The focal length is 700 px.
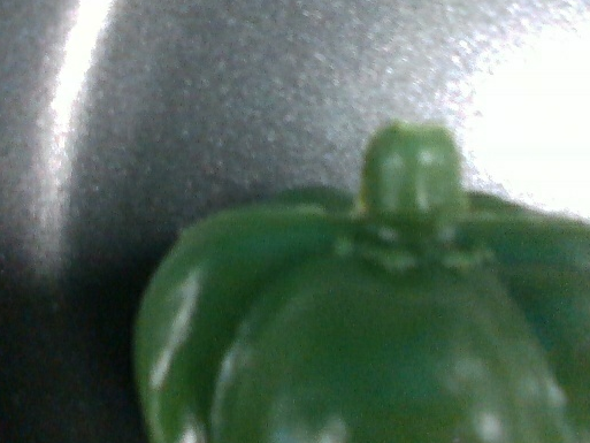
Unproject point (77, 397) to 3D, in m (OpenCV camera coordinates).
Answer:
(-0.029, 0.024, 0.093)

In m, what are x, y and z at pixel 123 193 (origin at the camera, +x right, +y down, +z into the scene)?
(-0.023, -0.004, 0.094)

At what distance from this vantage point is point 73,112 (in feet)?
0.305

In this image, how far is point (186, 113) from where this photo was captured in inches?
3.70

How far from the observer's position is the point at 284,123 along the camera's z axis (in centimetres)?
9.5

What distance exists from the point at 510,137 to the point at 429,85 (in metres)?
0.013

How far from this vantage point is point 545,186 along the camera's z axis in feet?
0.313

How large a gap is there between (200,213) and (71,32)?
29 millimetres

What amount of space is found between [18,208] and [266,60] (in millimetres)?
38

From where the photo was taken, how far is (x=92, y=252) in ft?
0.308

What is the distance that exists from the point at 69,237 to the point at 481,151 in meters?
0.057

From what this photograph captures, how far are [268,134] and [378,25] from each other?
0.021m

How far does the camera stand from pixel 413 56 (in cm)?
9.5

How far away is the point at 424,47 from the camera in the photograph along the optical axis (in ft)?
0.311

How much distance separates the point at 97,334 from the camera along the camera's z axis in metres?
0.094

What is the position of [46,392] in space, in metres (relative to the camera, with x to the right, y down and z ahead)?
(-0.033, 0.023, 0.092)

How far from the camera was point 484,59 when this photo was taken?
0.095m
